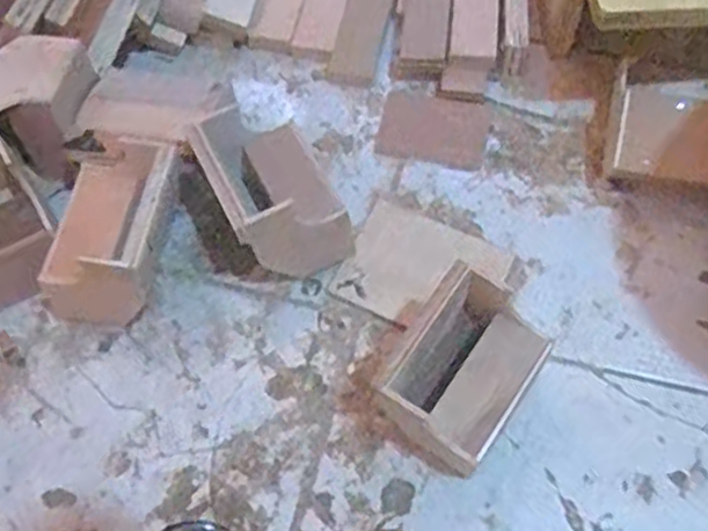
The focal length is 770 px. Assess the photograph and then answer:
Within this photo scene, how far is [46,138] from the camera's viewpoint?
1.891 feet

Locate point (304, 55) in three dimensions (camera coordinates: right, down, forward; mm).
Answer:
(-44, -187, 690)

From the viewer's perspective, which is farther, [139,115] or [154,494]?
[139,115]

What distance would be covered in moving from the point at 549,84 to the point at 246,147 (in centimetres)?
27.5

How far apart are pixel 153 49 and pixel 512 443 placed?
1.428 feet

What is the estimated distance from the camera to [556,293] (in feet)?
1.924

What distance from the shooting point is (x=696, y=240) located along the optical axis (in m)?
0.590

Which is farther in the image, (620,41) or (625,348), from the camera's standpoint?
(620,41)

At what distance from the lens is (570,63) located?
666mm

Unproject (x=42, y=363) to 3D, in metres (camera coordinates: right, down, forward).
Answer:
(-0.227, 0.072, 0.579)

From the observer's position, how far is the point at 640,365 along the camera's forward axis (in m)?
0.560

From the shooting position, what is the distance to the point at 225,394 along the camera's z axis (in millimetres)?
563

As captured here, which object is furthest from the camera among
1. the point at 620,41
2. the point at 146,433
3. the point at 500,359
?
the point at 620,41

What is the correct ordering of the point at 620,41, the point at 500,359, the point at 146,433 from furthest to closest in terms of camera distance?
the point at 620,41 > the point at 146,433 > the point at 500,359

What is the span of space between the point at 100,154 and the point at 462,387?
30.6 cm

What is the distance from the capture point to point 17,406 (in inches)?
22.26

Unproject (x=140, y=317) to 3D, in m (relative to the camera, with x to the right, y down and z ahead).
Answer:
(-0.159, 0.039, 0.589)

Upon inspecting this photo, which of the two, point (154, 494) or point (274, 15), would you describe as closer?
point (154, 494)

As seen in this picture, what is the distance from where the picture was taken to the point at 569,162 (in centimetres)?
63.5

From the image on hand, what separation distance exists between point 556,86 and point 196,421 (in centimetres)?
40.8

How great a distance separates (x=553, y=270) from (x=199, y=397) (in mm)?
282

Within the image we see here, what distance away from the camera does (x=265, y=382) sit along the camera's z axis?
0.566 metres

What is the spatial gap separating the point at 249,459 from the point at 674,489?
0.293 m
